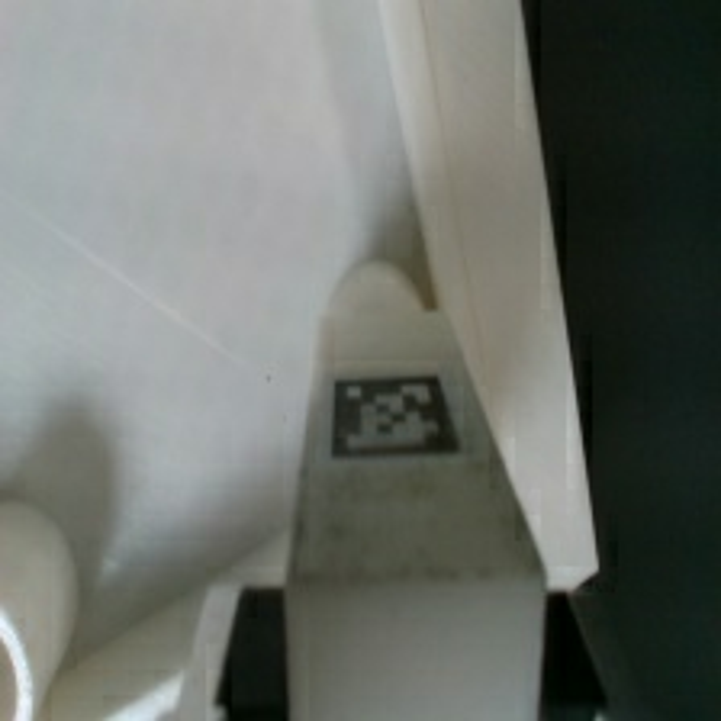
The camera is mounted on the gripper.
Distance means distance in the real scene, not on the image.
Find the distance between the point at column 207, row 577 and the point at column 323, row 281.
6.4cm.
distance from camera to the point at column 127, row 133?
13.4cm.
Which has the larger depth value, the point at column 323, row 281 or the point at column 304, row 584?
The point at column 323, row 281.
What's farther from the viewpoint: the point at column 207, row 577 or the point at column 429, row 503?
The point at column 207, row 577.
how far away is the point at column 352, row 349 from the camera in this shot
10.0cm.
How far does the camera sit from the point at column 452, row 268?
12.0cm.
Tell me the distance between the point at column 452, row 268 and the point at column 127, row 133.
8.7cm.
